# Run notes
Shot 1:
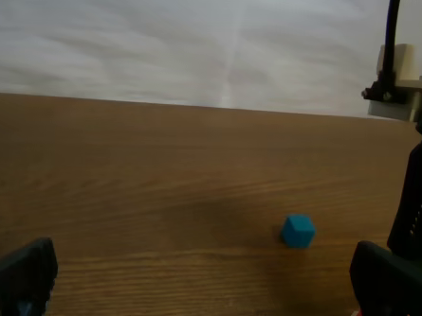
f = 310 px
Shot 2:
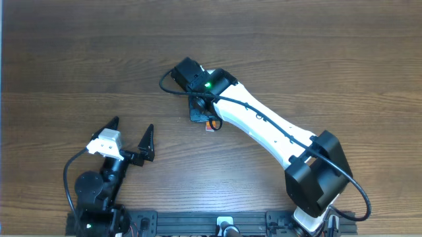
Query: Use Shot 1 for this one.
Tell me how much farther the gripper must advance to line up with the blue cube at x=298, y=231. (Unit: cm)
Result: 20.1
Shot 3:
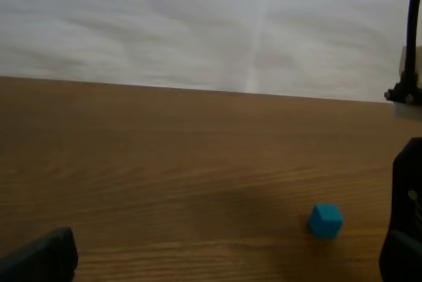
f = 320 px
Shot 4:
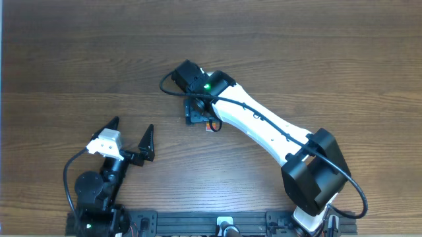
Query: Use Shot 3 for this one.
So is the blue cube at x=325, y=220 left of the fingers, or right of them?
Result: right
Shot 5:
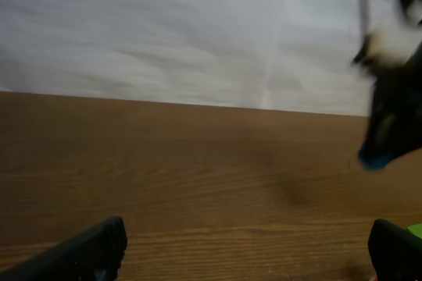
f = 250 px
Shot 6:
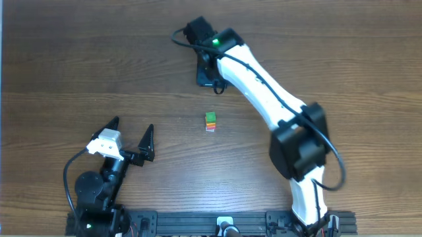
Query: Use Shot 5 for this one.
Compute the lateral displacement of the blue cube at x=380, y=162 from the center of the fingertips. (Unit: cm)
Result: 14.1 to the right
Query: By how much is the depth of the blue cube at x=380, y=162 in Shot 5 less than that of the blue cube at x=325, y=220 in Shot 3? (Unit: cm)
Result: 6.1
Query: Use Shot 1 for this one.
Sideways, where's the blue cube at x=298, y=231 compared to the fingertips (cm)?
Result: 9.8 to the right
